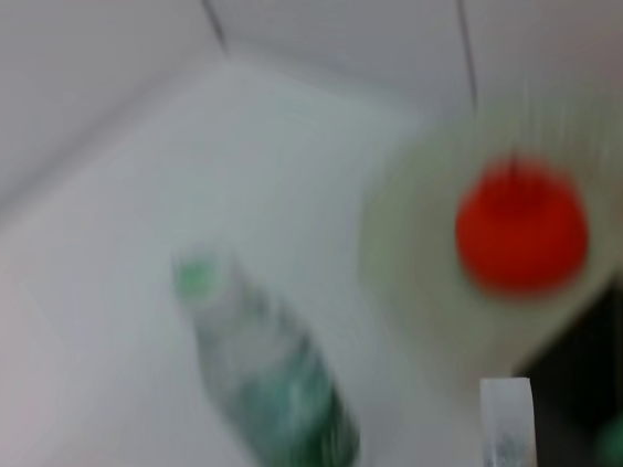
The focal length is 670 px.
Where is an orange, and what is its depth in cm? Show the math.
Position in the image: (524, 226)
Opposite edges: (454, 226), (585, 226)
Apparent size = 585 - 454 = 131 px
True size: about 8.7 cm
Depth = focal length * true size / apparent size = 670 * 8.7 / 131 = 44.5 cm
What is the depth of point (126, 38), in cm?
75.8
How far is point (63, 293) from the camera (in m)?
0.653
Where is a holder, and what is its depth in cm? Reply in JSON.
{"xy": [611, 388], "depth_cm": 35.2}
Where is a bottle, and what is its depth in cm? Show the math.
Position in the image: (275, 388)
Opposite edges: (212, 400), (313, 340)
Apparent size = sqrt((313 - 212)^2 + (400 - 340)^2) = 117 px
True size: about 6.0 cm
Depth = focal length * true size / apparent size = 670 * 6.0 / 117 = 34.4 cm
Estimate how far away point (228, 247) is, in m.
0.620
